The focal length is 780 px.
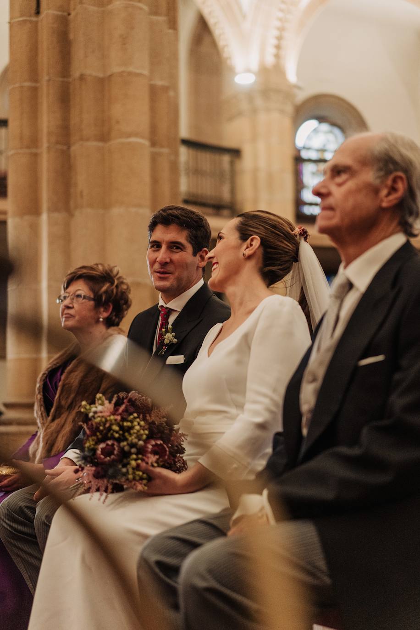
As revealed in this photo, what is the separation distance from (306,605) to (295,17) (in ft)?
42.4

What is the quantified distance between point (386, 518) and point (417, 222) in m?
0.86

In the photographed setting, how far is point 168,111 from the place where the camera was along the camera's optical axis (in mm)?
6297

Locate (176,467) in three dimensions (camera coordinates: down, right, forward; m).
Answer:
(0.52, -0.11, 2.67)

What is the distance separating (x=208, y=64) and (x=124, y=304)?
13.1 metres

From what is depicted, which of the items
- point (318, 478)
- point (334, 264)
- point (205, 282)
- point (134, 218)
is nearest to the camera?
point (318, 478)

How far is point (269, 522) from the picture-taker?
2146 millimetres

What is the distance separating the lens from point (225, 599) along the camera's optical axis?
2021 mm

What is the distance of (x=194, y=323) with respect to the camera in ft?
11.7

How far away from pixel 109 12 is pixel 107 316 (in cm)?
311

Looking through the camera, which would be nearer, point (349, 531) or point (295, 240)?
point (349, 531)

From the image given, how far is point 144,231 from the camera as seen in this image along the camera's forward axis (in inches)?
233

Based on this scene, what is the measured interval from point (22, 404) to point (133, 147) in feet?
7.13

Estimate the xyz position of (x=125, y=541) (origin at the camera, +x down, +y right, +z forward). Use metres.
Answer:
(0.73, -0.27, 2.51)

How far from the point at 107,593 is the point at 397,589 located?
105 cm

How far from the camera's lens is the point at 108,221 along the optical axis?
597cm

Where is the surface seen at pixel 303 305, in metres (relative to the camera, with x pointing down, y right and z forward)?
(-0.04, 0.38, 3.21)

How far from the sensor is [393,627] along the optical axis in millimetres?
2059

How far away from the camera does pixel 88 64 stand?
606cm

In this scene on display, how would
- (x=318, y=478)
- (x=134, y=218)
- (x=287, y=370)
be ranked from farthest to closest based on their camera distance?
1. (x=134, y=218)
2. (x=287, y=370)
3. (x=318, y=478)

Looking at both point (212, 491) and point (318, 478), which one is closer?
point (318, 478)

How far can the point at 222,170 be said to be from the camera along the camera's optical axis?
15234 millimetres
